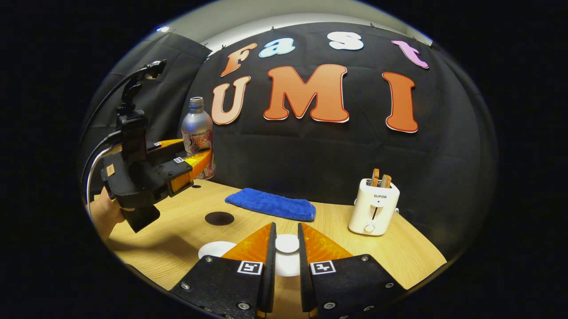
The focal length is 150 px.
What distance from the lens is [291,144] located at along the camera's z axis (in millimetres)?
592

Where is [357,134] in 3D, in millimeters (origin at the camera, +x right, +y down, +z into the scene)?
(268, -122, 473)

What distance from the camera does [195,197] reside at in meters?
0.534

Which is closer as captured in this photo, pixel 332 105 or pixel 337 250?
pixel 337 250

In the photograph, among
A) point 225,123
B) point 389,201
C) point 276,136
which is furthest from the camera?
point 225,123

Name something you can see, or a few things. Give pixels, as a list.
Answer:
- white lid [287, 243]
- teacup [287, 263]

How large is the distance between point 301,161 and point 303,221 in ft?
0.905

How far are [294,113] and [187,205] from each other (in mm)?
624

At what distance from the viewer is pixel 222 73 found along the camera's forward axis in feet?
2.491

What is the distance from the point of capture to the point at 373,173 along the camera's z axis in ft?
1.303

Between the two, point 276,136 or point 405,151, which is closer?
point 405,151

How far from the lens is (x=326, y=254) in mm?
80

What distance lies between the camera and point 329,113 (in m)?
0.504

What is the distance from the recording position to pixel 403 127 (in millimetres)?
378

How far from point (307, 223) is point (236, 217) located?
0.786 ft

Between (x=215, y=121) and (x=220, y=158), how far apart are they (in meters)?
0.268

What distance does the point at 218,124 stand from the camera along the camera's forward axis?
75.2 centimetres

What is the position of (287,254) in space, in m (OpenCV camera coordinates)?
(0.002, 0.085, 0.094)
